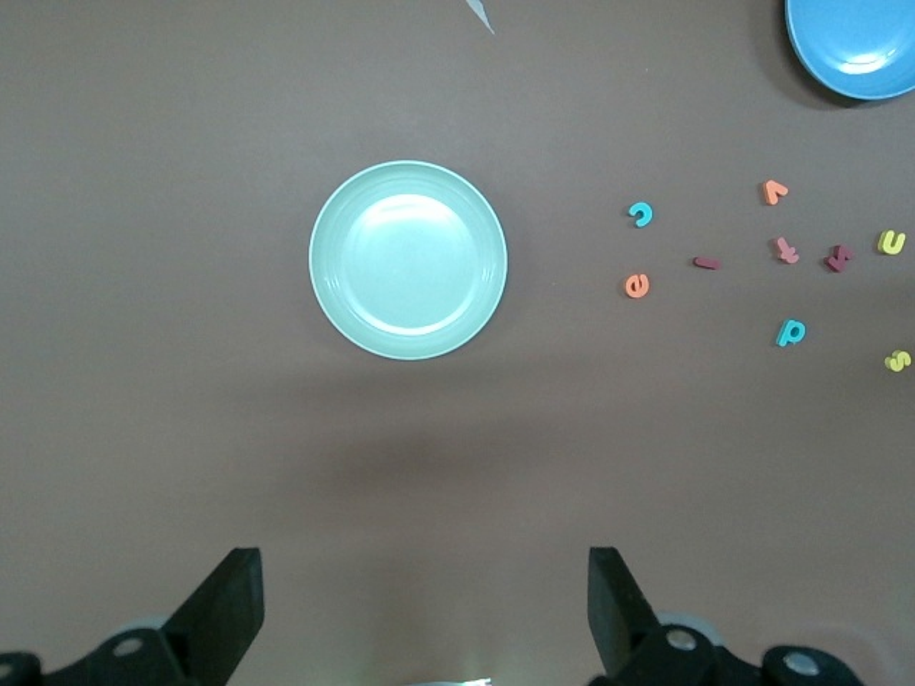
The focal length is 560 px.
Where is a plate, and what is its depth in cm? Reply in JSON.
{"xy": [408, 256], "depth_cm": 57.5}
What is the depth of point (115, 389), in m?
0.582
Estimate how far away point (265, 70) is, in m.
0.535
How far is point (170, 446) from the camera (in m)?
0.598
